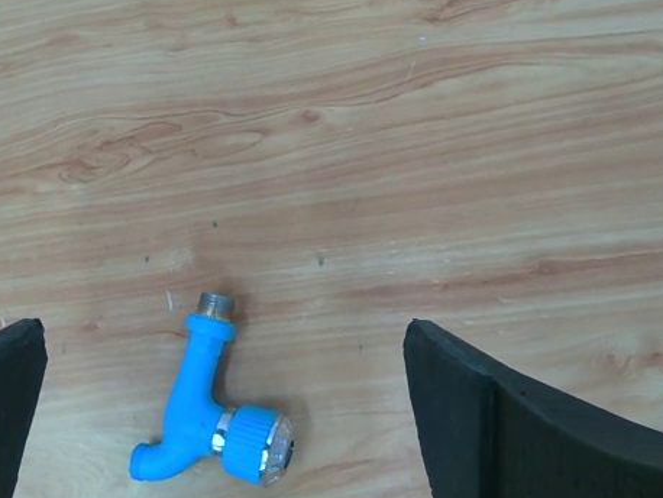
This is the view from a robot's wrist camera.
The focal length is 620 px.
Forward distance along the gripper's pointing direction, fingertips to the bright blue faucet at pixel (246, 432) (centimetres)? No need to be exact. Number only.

5

